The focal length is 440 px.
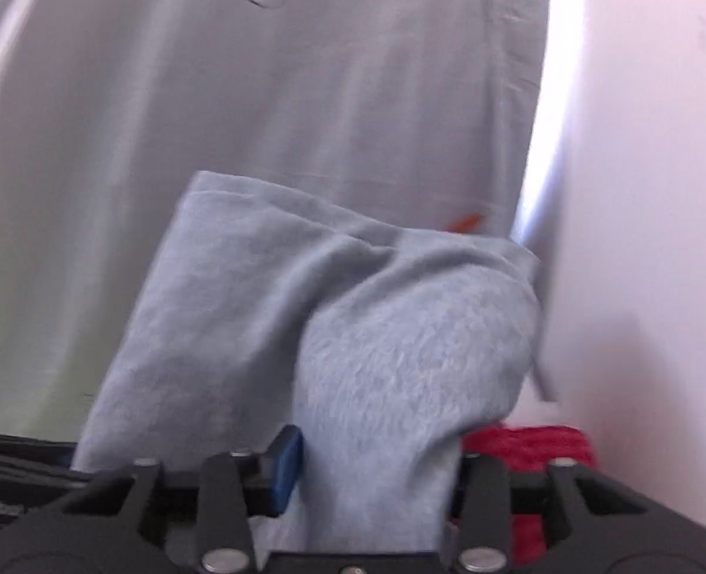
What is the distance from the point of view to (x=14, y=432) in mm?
455

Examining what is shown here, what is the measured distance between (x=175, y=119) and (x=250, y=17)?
0.095m

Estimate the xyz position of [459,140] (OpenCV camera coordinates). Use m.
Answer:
(0.081, -0.114, 0.320)

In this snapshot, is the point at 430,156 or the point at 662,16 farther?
the point at 430,156

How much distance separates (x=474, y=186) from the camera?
34.5 centimetres

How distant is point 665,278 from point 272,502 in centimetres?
26.9

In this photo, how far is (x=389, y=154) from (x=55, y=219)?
298 mm

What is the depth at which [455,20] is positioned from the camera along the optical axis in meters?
0.275

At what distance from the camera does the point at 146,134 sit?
30.2cm

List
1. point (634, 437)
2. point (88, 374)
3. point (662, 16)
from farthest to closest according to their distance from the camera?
point (88, 374) → point (634, 437) → point (662, 16)

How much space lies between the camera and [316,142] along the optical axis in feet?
1.039

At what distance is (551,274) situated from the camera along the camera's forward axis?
1.200ft

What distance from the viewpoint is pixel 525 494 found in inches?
3.32

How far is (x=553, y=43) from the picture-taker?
300mm

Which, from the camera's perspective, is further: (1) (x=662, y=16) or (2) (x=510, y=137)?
(2) (x=510, y=137)

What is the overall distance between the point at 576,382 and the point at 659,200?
17.9 centimetres

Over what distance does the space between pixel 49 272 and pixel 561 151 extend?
481 mm

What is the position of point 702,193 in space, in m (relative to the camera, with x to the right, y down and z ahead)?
(0.201, -0.059, 0.191)

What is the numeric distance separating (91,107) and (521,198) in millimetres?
367

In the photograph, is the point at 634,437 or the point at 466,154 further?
the point at 466,154

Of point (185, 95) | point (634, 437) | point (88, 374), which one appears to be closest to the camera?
point (634, 437)

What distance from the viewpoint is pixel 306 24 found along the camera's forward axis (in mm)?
279

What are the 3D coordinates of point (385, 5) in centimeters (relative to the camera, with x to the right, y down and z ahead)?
(2.3, -20.6, 27.3)
